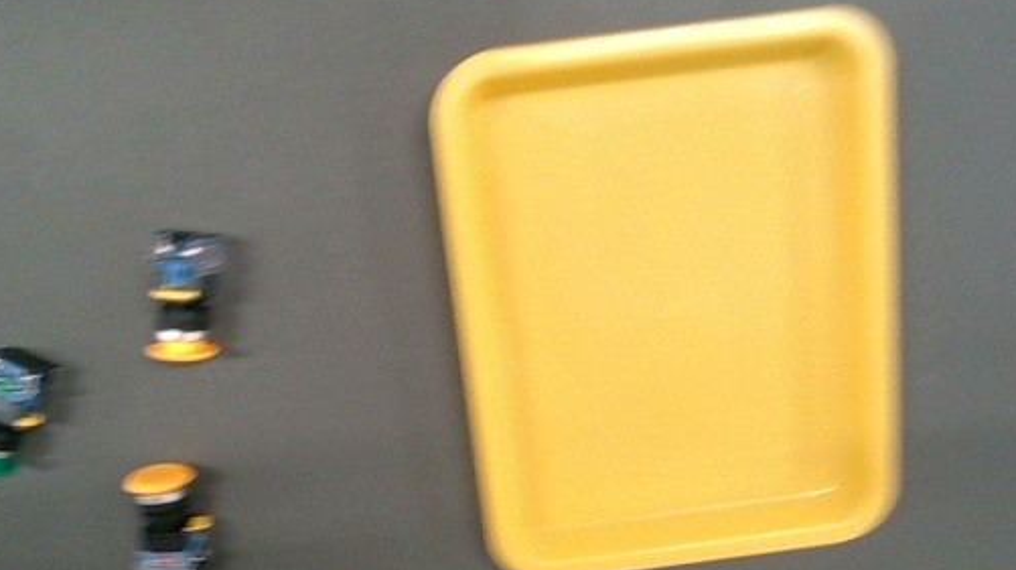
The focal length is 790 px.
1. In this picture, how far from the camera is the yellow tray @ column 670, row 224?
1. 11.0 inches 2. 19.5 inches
2
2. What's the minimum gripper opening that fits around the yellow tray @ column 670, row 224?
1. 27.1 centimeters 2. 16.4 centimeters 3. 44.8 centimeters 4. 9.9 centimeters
1
